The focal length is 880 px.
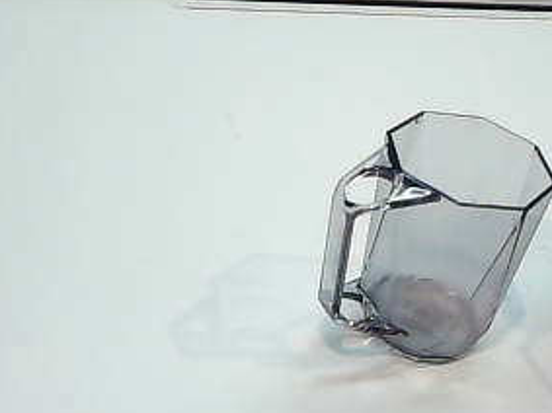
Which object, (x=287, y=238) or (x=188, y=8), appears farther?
(x=188, y=8)

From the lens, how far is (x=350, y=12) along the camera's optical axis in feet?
2.497

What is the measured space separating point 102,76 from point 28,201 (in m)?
0.145

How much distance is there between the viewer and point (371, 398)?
1.372ft

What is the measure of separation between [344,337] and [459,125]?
121 mm

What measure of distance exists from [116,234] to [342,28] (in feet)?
1.085

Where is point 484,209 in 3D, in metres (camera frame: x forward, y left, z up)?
(0.380, -0.091, -0.002)

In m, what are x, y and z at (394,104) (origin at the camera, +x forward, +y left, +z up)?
(0.644, -0.087, 0.075)

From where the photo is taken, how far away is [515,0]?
0.849 metres

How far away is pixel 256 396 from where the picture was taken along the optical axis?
0.411 metres

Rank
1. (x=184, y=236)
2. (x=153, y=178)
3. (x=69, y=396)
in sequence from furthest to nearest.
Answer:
(x=153, y=178) → (x=184, y=236) → (x=69, y=396)

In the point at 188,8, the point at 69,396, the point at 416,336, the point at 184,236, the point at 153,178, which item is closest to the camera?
the point at 69,396

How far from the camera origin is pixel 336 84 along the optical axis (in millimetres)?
656

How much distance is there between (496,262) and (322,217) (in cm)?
14.4

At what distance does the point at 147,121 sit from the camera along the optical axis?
1.896 feet

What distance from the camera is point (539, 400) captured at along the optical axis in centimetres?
42.9

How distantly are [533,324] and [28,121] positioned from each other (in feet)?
1.062

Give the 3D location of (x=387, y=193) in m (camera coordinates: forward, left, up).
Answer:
(0.395, -0.050, 0.006)

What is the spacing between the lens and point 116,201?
20.03 inches

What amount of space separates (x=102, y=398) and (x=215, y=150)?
0.673ft

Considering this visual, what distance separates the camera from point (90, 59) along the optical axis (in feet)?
2.075

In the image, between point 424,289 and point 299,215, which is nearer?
point 424,289

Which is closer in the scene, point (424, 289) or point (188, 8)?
point (424, 289)
